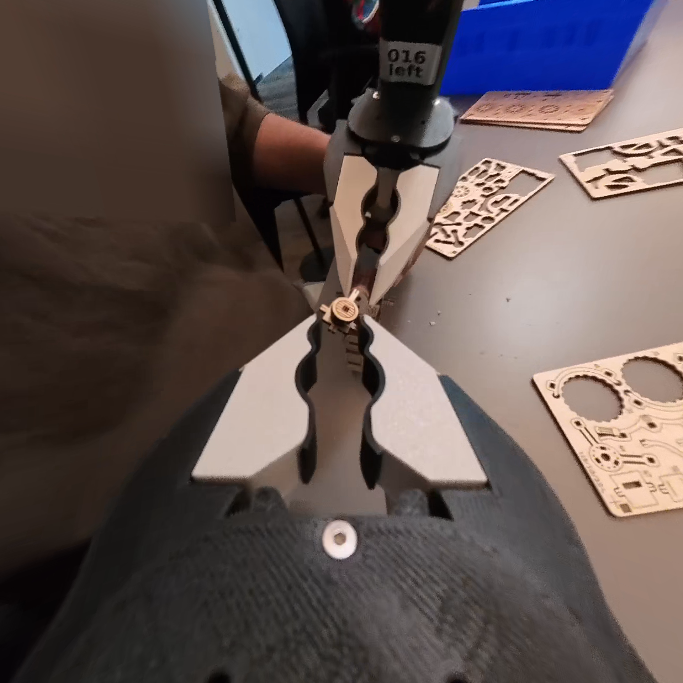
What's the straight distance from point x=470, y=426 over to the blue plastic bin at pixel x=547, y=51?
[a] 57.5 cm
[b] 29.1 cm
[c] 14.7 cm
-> [a] 57.5 cm
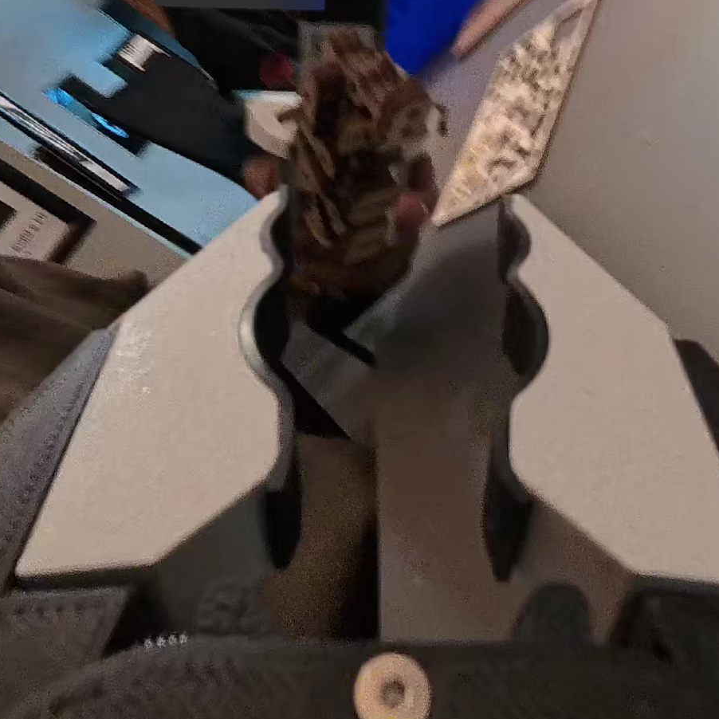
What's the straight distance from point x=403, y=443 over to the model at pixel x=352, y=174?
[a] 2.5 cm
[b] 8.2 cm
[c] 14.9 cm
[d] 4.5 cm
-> [c] 14.9 cm
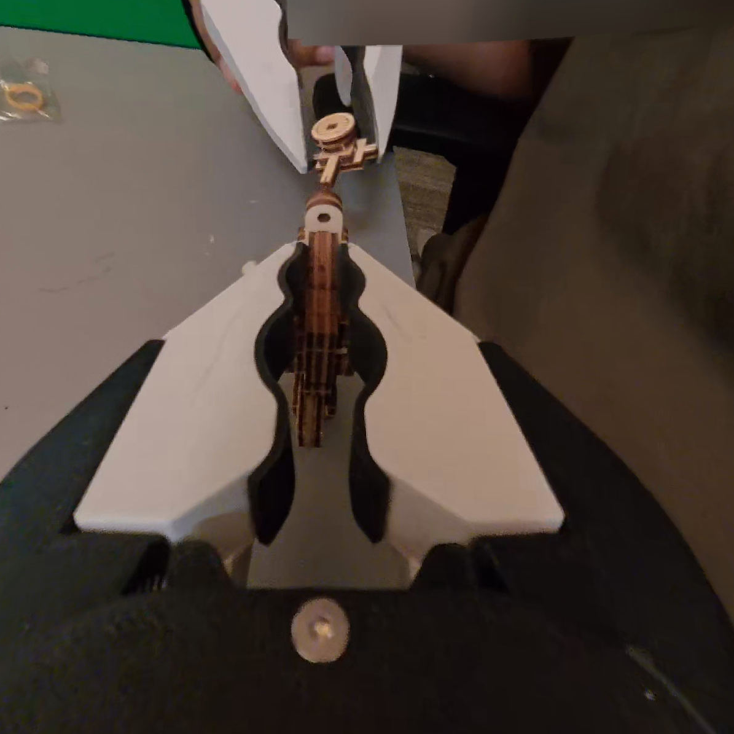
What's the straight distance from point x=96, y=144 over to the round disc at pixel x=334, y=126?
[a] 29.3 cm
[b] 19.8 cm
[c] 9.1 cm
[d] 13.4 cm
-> [b] 19.8 cm
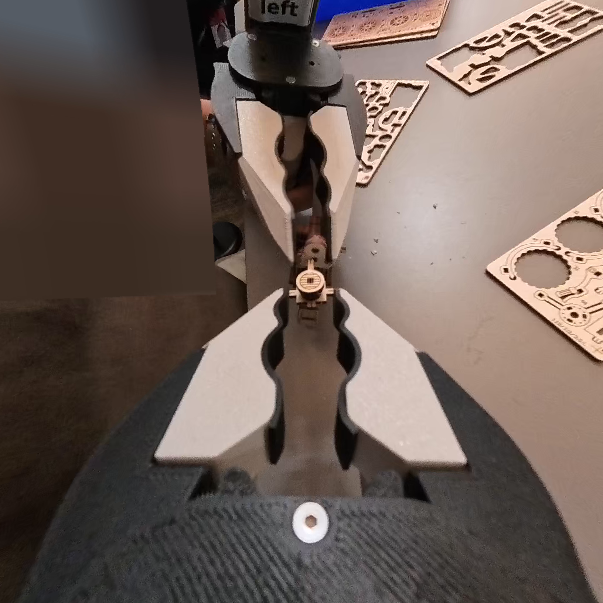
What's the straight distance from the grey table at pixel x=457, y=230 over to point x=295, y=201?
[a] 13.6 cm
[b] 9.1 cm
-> [a] 13.6 cm
